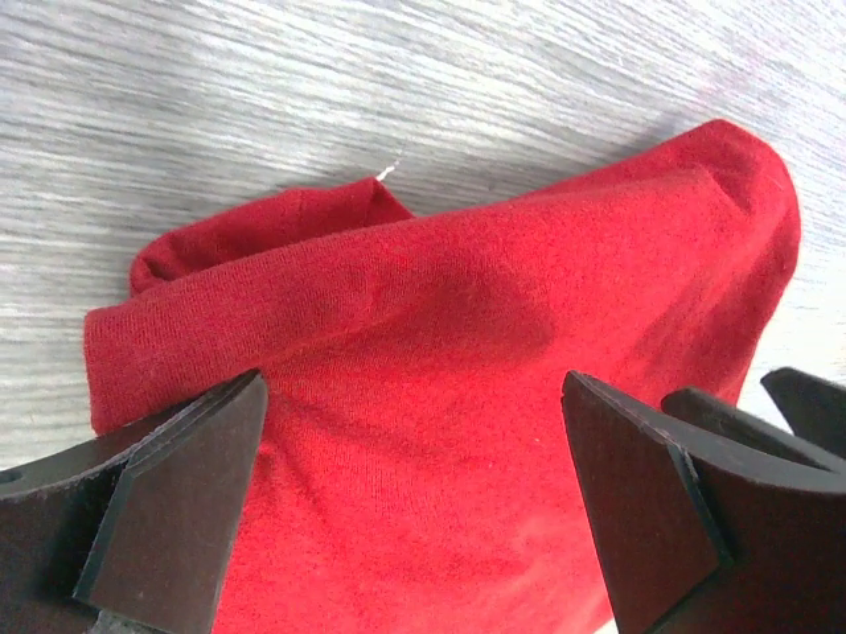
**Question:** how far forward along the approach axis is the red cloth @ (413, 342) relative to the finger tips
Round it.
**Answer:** 1 cm

